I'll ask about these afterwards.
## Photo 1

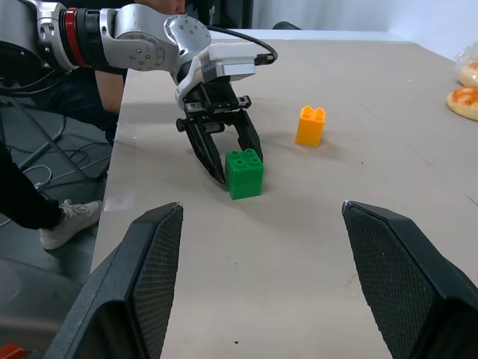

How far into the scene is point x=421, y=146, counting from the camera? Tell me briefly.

The depth of point x=421, y=146 is 39.8 centimeters.

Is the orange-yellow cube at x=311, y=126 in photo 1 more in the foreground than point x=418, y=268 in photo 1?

No.

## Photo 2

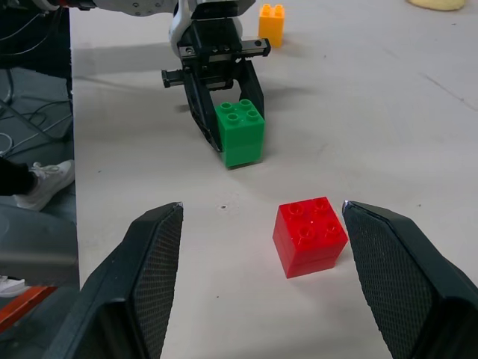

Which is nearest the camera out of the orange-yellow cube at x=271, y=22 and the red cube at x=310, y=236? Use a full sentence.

When the orange-yellow cube at x=271, y=22 and the red cube at x=310, y=236 are compared by distance to the camera, the closer is the red cube.

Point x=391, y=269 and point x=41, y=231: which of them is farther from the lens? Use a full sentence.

Of the two, point x=391, y=269 and point x=41, y=231, the farther is point x=41, y=231.

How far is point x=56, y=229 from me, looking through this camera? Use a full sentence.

The distance from the camera to point x=56, y=229 comes out to 41.5 centimeters.

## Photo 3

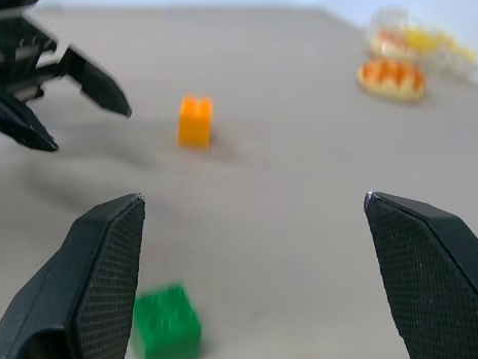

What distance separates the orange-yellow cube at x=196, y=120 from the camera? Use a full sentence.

From the lens, the orange-yellow cube at x=196, y=120 is about 38.2 centimeters away.

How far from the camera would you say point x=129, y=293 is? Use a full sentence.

In this image, the depth of point x=129, y=293 is roughly 8.7 centimeters.

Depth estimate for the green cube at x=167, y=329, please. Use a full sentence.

The green cube at x=167, y=329 is at a depth of 20.5 centimeters.

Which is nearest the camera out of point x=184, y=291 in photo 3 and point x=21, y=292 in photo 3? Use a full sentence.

Comparing point x=184, y=291 in photo 3 and point x=21, y=292 in photo 3, the smaller distance from the camera belongs to point x=21, y=292 in photo 3.

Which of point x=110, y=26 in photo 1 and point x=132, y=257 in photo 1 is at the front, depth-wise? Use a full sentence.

Of point x=110, y=26 in photo 1 and point x=132, y=257 in photo 1, nearest the camera position is point x=132, y=257 in photo 1.

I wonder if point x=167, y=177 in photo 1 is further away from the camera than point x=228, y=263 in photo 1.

Yes.

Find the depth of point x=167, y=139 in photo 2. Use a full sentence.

The range from the camera to point x=167, y=139 in photo 2 is 25.7 centimeters.

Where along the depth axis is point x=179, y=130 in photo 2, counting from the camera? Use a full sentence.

Point x=179, y=130 in photo 2 lies at roughly 26.5 centimeters from the camera.

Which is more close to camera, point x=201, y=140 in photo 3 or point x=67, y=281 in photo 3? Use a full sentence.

Of point x=67, y=281 in photo 3 and point x=201, y=140 in photo 3, the one nearer the lens is point x=67, y=281 in photo 3.

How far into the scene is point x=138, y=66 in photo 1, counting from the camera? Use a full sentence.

From the lens, point x=138, y=66 in photo 1 is about 32.5 centimeters away.

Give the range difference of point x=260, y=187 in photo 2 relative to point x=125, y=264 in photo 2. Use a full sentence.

Relative to the camera, point x=260, y=187 in photo 2 is deeper than point x=125, y=264 in photo 2 by 16.0 centimeters.

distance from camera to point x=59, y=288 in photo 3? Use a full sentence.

Point x=59, y=288 in photo 3 has a depth from the camera of 6.3 centimeters.

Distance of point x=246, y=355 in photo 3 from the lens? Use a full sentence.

The camera is separated from point x=246, y=355 in photo 3 by 23.6 centimeters.

